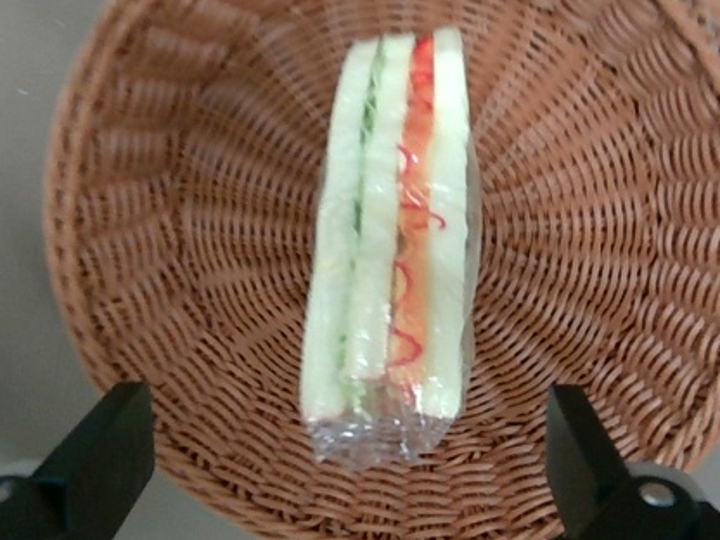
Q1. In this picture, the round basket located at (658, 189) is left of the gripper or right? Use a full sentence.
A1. To line up with the round basket located at (658, 189), the gripper must shift right.

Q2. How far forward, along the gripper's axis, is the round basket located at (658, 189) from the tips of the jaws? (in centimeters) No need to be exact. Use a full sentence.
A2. Counting only the direction the gripper points, the round basket located at (658, 189) is ahead of the jaw tips by 13 cm.

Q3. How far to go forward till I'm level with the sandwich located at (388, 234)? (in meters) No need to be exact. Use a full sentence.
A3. The fingertips would come level with the sandwich located at (388, 234) after a forward move of 0.06 m.

